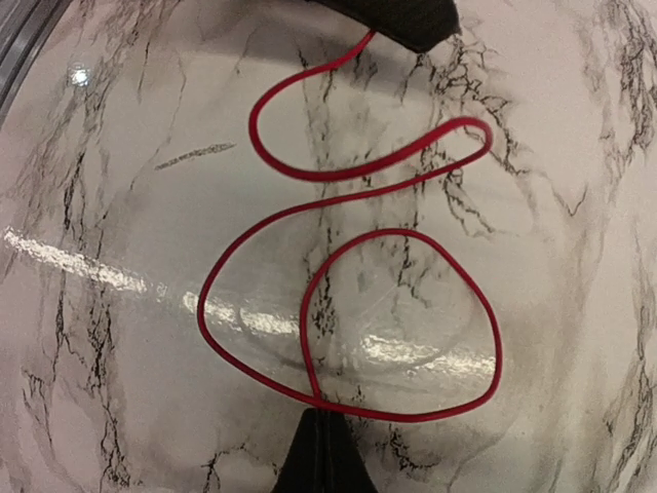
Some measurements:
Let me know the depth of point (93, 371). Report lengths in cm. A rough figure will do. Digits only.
10
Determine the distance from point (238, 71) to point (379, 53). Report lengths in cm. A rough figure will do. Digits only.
5
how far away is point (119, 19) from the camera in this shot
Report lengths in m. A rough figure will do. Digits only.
0.13
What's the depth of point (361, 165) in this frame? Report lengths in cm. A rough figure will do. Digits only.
11
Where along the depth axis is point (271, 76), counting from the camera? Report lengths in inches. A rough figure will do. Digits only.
5
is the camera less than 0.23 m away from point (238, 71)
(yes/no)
Yes
